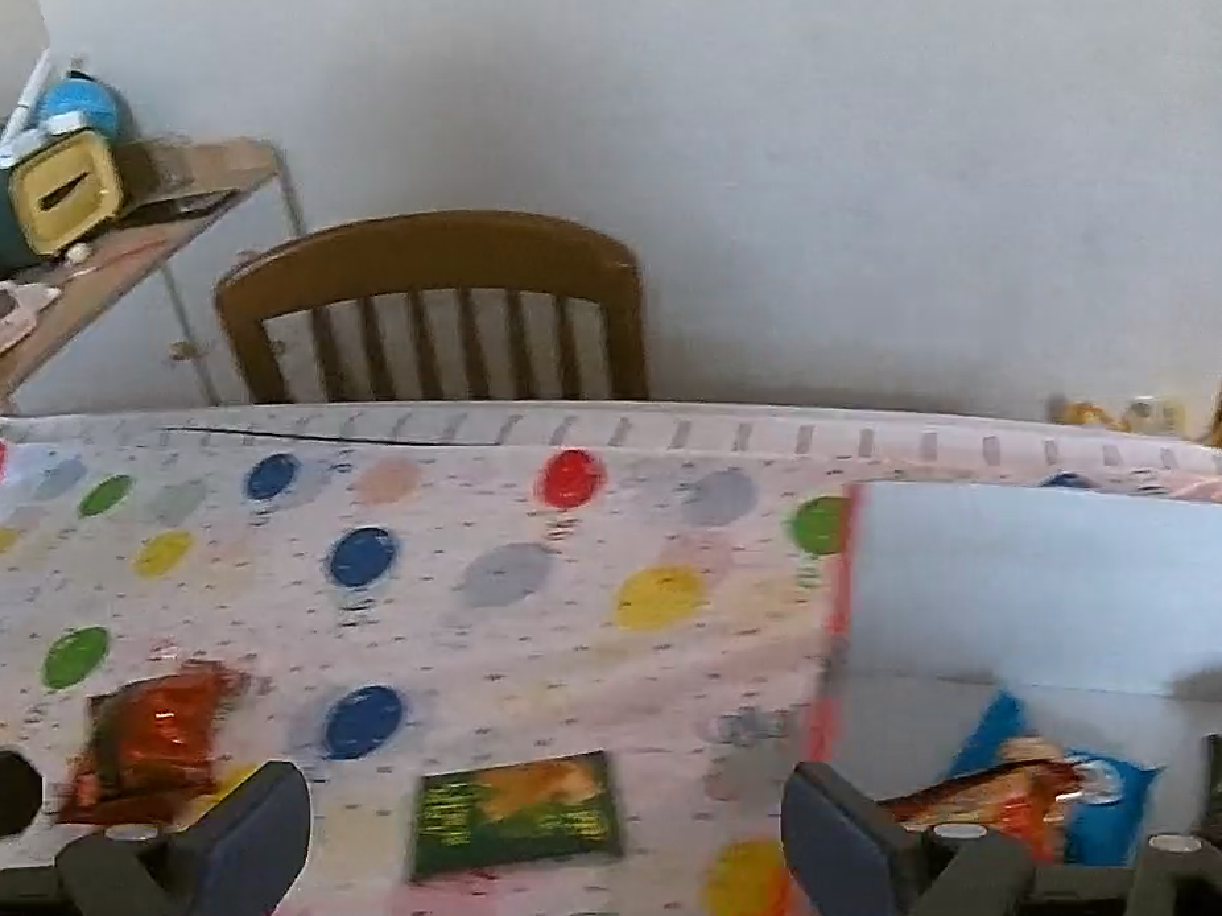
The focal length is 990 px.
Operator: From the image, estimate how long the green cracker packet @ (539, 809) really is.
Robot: About 8.2 cm.
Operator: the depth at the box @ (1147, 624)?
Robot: About 36.0 cm.
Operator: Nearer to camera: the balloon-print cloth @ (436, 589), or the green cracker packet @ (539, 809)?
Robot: The green cracker packet.
